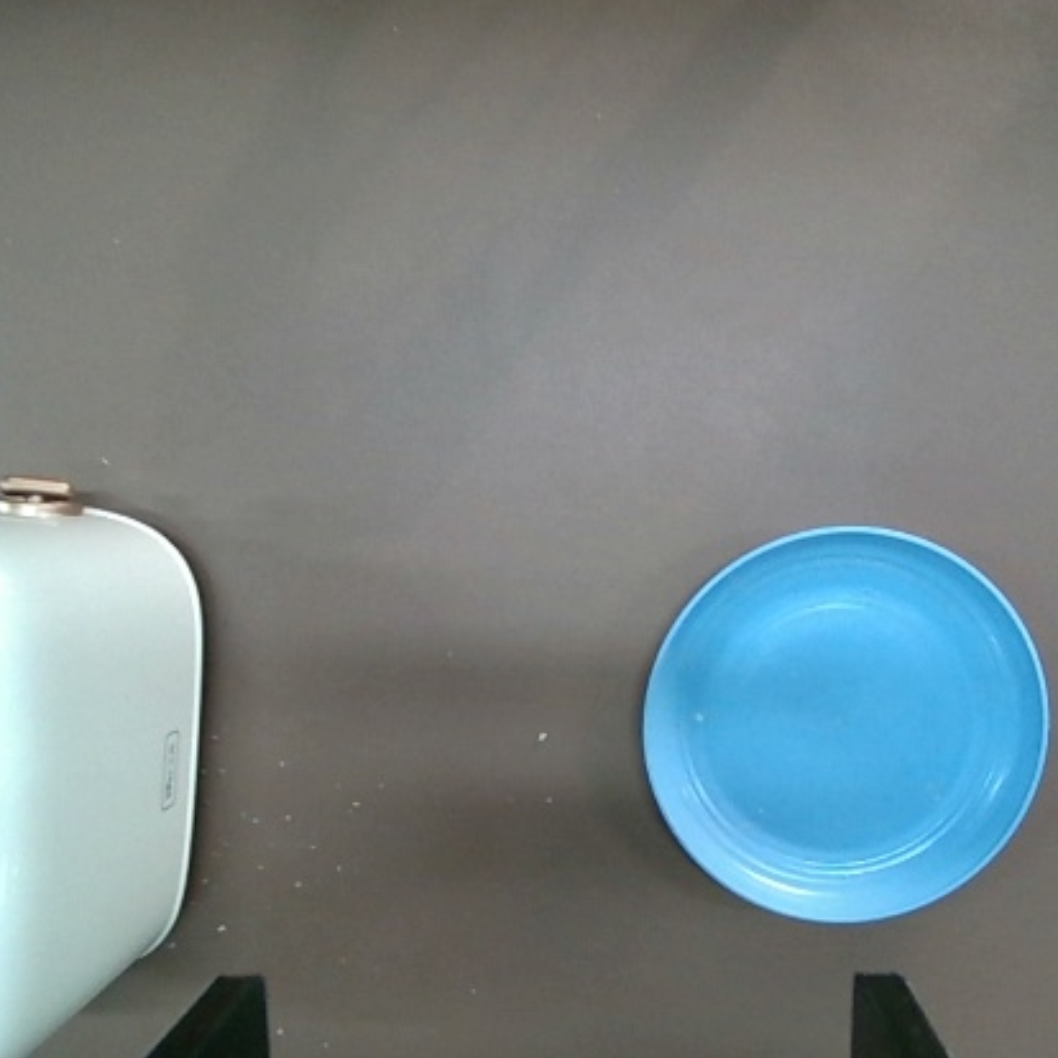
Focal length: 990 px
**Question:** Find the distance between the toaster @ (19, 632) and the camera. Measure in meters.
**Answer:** 0.349 meters

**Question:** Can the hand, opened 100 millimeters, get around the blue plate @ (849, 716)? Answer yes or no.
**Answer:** No

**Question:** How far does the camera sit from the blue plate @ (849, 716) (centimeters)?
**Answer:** 50.4 centimeters

